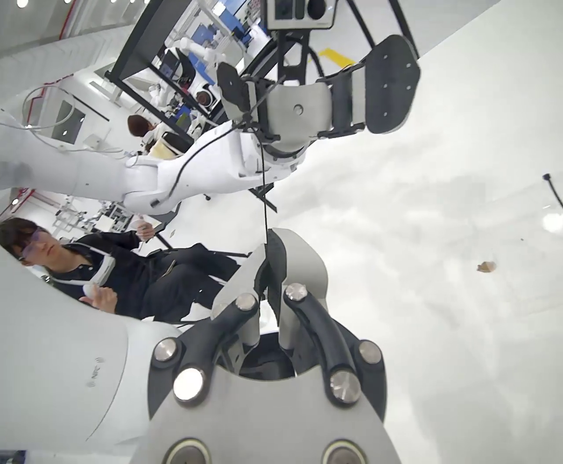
Q1. Where in the image do you see a small brown scrap, and how far from the camera (in centimeters)?
A1. (485, 266), 19.4 cm

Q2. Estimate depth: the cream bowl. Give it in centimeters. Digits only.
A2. Not in view

Q3. What distance separates point (479, 47) from the camera (centimeters)? Digits only.
A3. 29.5

Q4. Can you tell me whether point (448, 283) or point (335, 401) is closer to the camera?
A4. point (335, 401)

